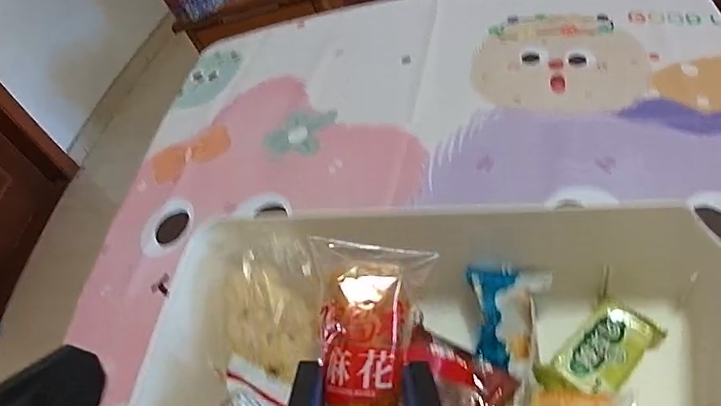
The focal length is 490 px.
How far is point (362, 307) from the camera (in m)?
0.117
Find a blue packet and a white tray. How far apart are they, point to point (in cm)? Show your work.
Blue packet: at (505, 290), depth ≈ 26.1 cm
White tray: at (702, 385), depth ≈ 20.7 cm
Offset in the image plane ≈ 11.2 cm
Depth offset = 26.1 − 20.7 = 5.4 cm
Total distance = √(offset in the image plane² + depth offset²) = √(11.2² + 5.4²) = 12.4 cm
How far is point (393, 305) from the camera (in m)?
0.118
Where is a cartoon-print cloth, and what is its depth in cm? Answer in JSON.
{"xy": [554, 90], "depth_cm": 38.7}
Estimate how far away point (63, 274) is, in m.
1.607
